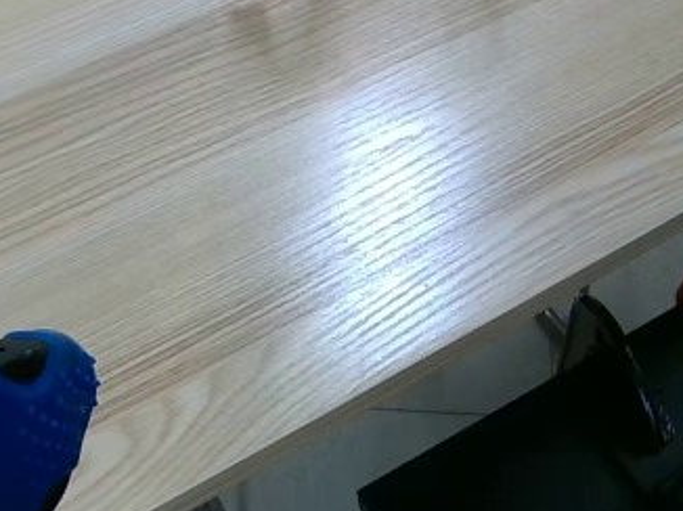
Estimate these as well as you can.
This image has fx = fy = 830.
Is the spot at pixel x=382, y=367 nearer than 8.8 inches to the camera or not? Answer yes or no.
no
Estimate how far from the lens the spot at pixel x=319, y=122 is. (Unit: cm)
Roughly 34.8 centimetres from the viewpoint.
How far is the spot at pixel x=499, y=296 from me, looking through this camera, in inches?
Its depth is about 11.7 inches.
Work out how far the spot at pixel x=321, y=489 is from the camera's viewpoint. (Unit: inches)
The depth is 39.5 inches.
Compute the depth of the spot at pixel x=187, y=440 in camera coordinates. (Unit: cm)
27.2 centimetres.
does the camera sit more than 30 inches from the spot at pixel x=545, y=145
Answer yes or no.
no
